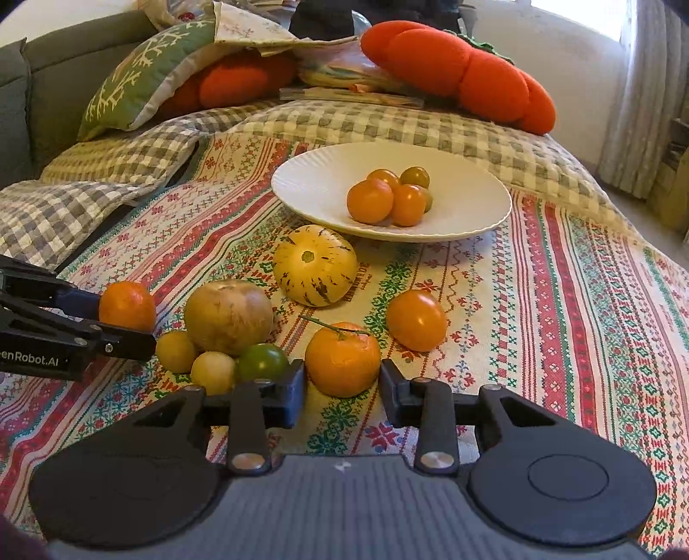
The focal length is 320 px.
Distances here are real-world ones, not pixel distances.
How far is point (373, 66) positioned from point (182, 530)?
26.50 inches

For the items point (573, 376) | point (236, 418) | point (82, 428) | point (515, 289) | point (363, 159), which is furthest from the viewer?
point (363, 159)

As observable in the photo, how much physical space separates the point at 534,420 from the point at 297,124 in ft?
1.334

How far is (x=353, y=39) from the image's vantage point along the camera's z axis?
0.503 metres

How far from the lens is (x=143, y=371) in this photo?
0.166m

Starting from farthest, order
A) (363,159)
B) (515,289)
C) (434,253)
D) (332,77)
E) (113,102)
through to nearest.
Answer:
(332,77) → (113,102) → (363,159) → (434,253) → (515,289)

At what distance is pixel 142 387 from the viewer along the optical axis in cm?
15.7

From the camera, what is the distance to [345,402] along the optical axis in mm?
157

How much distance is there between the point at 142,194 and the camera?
312mm

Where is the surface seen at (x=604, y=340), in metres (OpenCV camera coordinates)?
(0.201, 0.036, 0.181)

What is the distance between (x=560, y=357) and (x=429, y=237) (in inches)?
4.81

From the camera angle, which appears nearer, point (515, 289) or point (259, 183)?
point (515, 289)

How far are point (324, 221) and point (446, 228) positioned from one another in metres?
0.103

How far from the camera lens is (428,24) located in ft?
2.379

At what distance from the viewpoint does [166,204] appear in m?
0.333

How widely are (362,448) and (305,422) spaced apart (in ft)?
0.102

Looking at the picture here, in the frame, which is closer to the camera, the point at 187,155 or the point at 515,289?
the point at 515,289

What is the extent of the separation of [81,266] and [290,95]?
16.24 inches

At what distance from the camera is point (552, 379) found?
0.163 meters

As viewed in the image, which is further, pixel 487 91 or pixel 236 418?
pixel 487 91

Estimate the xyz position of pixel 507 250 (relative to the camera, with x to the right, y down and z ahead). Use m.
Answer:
(0.146, -0.037, 0.256)

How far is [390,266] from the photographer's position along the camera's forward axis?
23.8cm

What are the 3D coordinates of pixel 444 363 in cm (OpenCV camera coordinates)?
(5.8, 4.0, 17.3)
